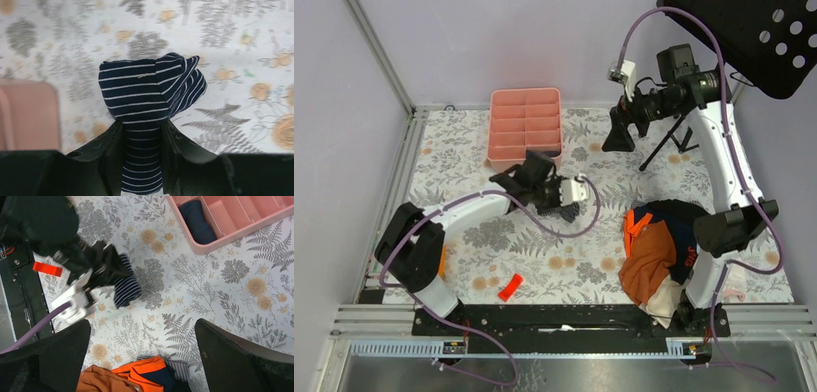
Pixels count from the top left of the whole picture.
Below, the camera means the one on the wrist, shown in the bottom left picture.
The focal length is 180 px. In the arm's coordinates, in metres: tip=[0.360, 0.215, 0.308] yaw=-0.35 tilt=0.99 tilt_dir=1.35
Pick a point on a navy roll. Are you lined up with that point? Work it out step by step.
Navy roll: pixel (195, 219)
Spot straight below the gripper: (170, 320)
Error right in the image: about 0.064 m
Error up in the image: about 0.217 m
Image right, in the arm's axes = (cos(yaw), sin(yaw)) = (cos(-0.35), sin(-0.35)) = (0.939, -0.343)
Image up, in the arm's axes = (-sin(yaw), cos(yaw)) = (0.343, 0.939)
Move = error right * image right + error up * image up = 0.064 * (0.939, -0.343) + 0.217 * (0.343, 0.939) = (0.135, 0.182) m
Goal = tip + move = (0.360, 0.215) + (0.135, 0.182) = (0.495, 0.397) m
Distance to move = sqrt(0.135^2 + 0.182^2) = 0.227 m
Lined up (within 0.02 m)? 0.227 >= 0.02, so no
